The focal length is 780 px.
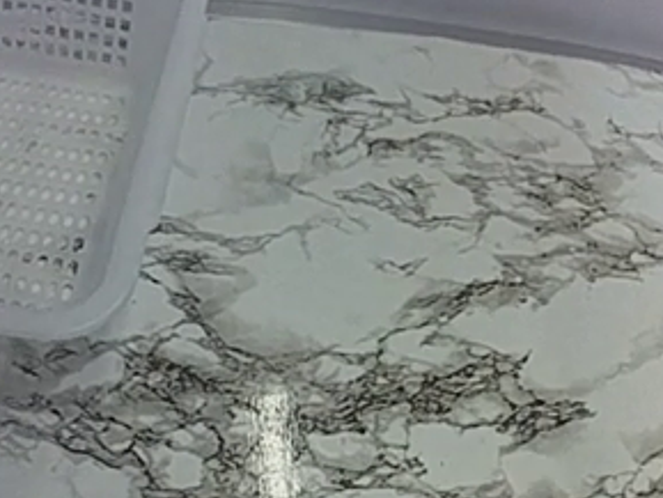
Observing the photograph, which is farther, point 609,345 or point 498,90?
point 498,90

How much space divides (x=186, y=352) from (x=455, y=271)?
0.182 m

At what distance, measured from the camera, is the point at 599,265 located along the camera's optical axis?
529 millimetres

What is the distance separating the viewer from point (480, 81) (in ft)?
1.967

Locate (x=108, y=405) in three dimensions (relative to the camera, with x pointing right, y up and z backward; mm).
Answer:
(-124, -84, -410)

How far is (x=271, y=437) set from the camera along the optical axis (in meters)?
0.421

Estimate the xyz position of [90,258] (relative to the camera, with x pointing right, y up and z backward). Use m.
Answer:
(-0.144, -0.005, -0.450)

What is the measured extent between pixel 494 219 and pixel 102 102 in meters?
0.282

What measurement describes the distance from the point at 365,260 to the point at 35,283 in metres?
0.205

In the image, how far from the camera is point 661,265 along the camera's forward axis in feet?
1.781

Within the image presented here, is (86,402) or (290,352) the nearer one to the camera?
(86,402)

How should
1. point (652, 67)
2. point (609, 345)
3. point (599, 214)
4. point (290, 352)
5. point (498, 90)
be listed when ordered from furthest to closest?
point (652, 67), point (498, 90), point (599, 214), point (609, 345), point (290, 352)

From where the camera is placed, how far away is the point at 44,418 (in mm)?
398

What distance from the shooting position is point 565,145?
58.4 cm

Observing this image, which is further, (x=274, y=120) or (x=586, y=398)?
(x=274, y=120)

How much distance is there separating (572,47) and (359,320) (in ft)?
1.145

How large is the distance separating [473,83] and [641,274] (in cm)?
19.9

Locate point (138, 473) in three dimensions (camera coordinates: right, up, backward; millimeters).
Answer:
(-105, -118, -395)

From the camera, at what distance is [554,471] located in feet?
1.448

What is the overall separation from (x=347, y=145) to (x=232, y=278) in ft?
0.438

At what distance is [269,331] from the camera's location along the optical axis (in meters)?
0.453

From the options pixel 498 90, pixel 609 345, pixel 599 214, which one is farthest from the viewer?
pixel 498 90

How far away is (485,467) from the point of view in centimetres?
43.5
